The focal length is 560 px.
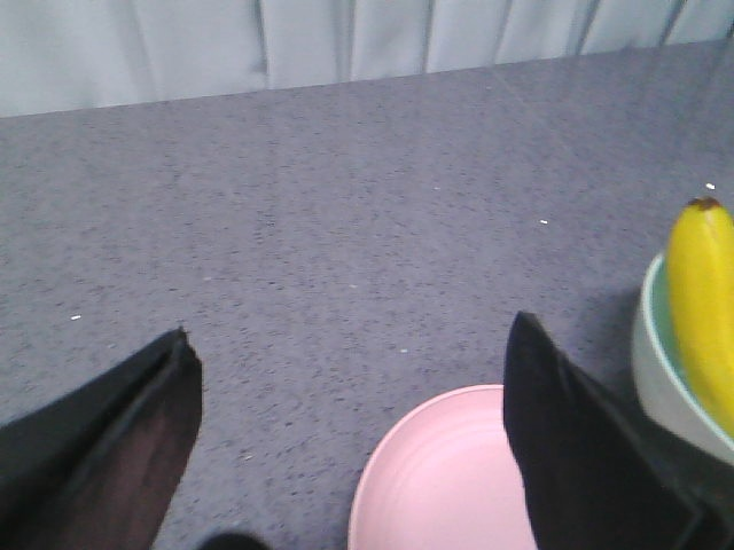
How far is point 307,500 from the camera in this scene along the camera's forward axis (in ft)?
1.071

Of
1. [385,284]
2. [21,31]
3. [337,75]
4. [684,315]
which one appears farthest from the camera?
[337,75]

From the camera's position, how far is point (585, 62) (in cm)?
72.5

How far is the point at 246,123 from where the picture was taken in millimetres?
584

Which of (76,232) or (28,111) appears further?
(28,111)

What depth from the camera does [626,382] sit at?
0.396 meters

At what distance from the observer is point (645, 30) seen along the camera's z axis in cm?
74.8

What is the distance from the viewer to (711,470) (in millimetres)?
72

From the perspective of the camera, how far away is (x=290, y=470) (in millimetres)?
338

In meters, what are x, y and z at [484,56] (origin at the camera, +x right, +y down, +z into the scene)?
(0.143, -0.237, 0.695)

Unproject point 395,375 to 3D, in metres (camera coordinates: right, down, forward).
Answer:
(0.019, 0.087, 0.388)

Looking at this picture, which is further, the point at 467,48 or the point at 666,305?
the point at 467,48

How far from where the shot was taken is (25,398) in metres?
0.359

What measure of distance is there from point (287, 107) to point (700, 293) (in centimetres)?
43.5

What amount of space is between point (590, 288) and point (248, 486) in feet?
0.982

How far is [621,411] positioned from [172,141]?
0.537 meters

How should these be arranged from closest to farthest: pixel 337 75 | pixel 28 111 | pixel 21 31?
1. pixel 21 31
2. pixel 28 111
3. pixel 337 75

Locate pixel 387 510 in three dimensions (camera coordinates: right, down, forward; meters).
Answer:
(0.011, 0.147, 0.318)

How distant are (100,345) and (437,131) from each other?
0.384 metres

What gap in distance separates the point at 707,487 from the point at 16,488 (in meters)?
0.081

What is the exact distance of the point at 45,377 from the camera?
14.57 inches

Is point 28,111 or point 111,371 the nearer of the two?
point 111,371

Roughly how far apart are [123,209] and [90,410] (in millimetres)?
440
